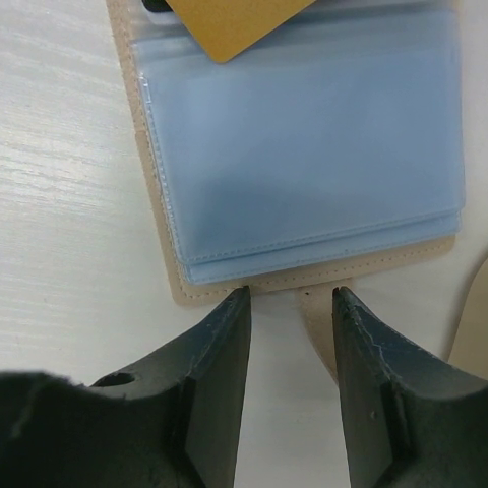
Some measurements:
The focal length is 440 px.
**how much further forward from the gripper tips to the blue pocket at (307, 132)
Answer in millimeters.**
28

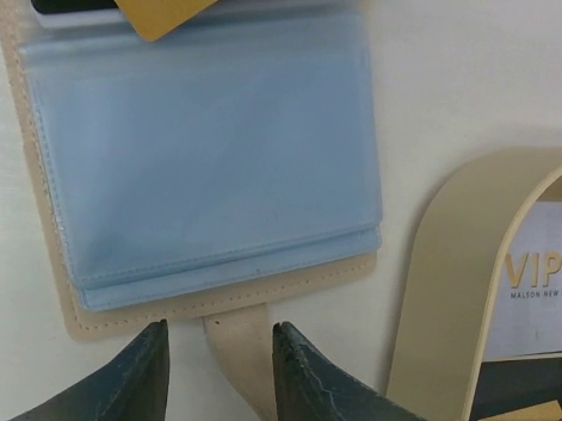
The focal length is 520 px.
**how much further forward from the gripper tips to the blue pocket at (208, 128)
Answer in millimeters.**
34

